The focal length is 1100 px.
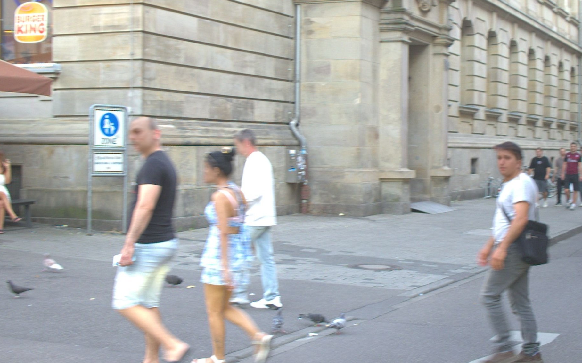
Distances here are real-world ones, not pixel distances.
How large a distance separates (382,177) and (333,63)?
2.70m

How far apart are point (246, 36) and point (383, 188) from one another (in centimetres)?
488

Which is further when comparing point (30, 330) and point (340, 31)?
point (340, 31)

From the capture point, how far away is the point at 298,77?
77.6 feet

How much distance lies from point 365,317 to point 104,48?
9326 millimetres

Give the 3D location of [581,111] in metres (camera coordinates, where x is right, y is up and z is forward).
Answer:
(14.10, 3.39, 53.27)

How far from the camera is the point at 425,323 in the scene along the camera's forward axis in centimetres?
1058

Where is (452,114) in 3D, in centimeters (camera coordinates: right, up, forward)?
(403, 166, 2740)

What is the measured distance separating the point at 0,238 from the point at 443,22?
45.4ft

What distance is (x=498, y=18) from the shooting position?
3630 centimetres

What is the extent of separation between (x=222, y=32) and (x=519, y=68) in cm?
2276

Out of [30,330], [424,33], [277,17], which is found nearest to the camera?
[30,330]

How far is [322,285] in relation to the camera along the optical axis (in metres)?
13.1

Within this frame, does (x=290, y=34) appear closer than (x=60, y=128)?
No

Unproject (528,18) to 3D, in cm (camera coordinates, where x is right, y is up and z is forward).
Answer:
(867, 593, 4006)

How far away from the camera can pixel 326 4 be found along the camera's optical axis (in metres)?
23.7

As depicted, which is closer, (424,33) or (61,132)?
(61,132)

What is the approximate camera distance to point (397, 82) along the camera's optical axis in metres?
24.4

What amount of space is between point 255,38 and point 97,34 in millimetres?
4051

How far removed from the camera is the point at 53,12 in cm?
1976

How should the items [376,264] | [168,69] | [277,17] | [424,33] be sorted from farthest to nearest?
1. [424,33]
2. [277,17]
3. [168,69]
4. [376,264]

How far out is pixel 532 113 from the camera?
41340 mm

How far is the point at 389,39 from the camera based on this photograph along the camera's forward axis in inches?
959
